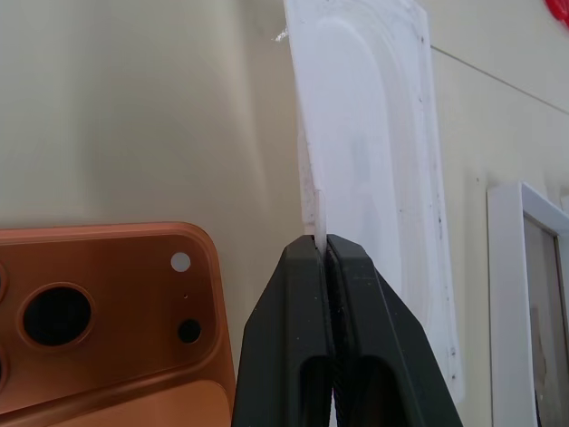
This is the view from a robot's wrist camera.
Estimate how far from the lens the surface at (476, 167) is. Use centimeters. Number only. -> 24.2
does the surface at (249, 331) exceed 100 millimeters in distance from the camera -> no
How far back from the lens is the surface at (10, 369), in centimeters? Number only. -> 8.4
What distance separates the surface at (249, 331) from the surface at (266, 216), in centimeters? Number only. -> 8.0
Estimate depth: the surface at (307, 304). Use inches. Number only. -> 2.6
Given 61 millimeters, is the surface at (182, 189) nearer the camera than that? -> no
